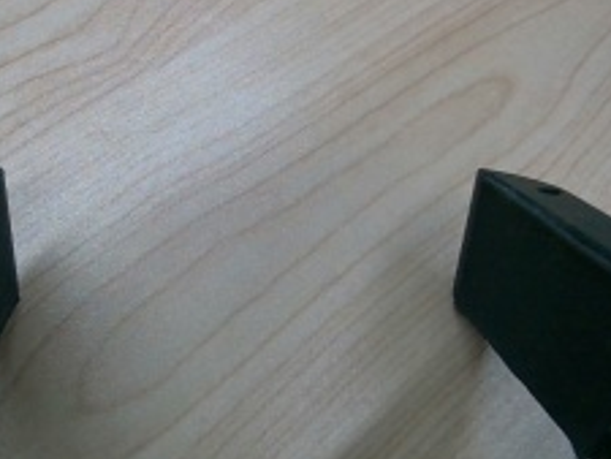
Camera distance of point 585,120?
Depth: 13.5 cm.
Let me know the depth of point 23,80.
11.5 cm, roughly.
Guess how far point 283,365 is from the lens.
It's about 10.3 cm away.
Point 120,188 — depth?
Around 11.0 cm.
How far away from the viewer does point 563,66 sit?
About 14.1 cm from the camera.
